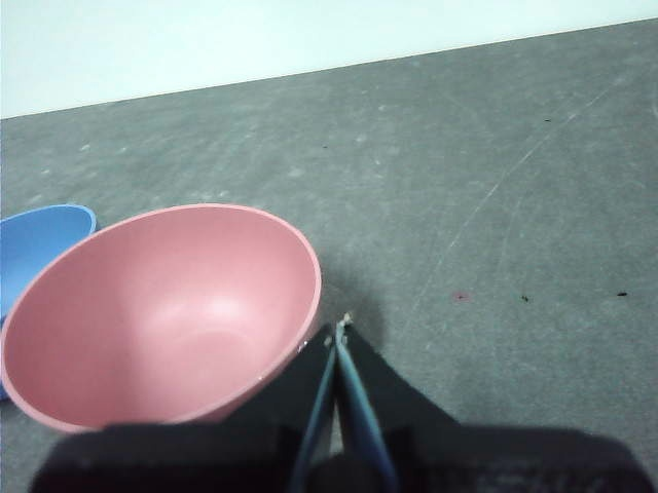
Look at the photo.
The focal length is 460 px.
the blue bowl at (40,248) depth from viewpoint ... 34.7 centimeters
point (275,86) or point (225,390) farther away ... point (275,86)
farther from viewpoint the red bowl at (166,313) vs point (279,410) ... the red bowl at (166,313)
Euclidean the red bowl at (166,313)–the blue bowl at (40,248) ... 13.2 centimeters
depth at point (521,52) ... 61.8 centimeters
